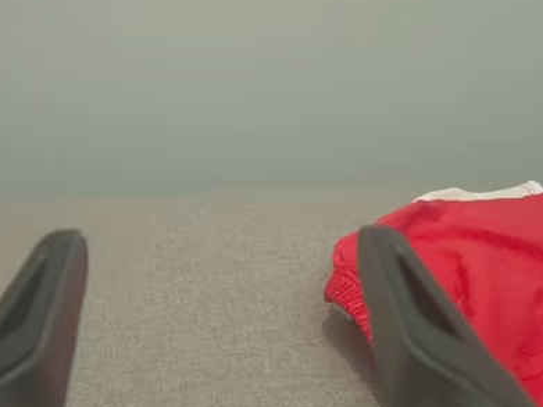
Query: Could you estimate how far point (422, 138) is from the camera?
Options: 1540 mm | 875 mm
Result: 875 mm
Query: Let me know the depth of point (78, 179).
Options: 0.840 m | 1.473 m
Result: 0.840 m
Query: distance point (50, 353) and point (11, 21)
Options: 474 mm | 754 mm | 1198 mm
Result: 754 mm
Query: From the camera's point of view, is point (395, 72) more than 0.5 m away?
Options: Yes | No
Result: Yes
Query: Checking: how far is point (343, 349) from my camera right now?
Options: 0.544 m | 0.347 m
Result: 0.347 m
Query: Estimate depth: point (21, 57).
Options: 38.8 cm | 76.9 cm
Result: 76.9 cm
